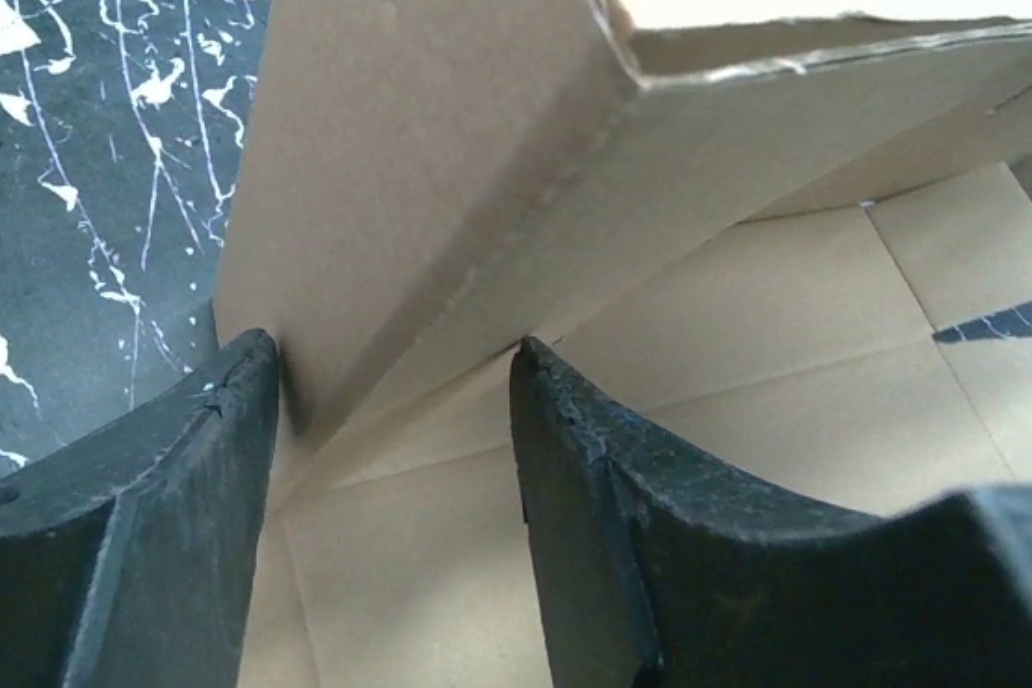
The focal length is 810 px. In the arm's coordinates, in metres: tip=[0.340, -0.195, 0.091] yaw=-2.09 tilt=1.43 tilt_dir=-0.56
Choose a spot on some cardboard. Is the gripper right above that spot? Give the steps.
Cardboard: at (564, 90)
Going straight down, the gripper lands at: (391, 356)
Error right in the picture: about -0.010 m, after correcting for the viewing angle (in raw pixels, the point is right of the landing spot)
Error up in the picture: about -0.017 m, after correcting for the viewing angle (in raw pixels, the point is above the landing spot)
Picture right, in the arm's axes = (cos(yaw), sin(yaw)) = (cos(-2.09), sin(-2.09)) = (-0.496, -0.868)
Picture up, in the arm's axes = (-sin(yaw), cos(yaw)) = (0.868, -0.496)
Move = error right * picture right + error up * picture up = -0.010 * (-0.496, -0.868) + (-0.017) * (0.868, -0.496) = (-0.010, 0.017) m
New position = tip + move = (0.340, -0.195) + (-0.010, 0.017) = (0.330, -0.178) m
Length of the move = sqrt((-0.010)^2 + 0.017^2) = 0.01972 m
Lined up (within 0.02 m)? 0.01972 < 0.02, so yes
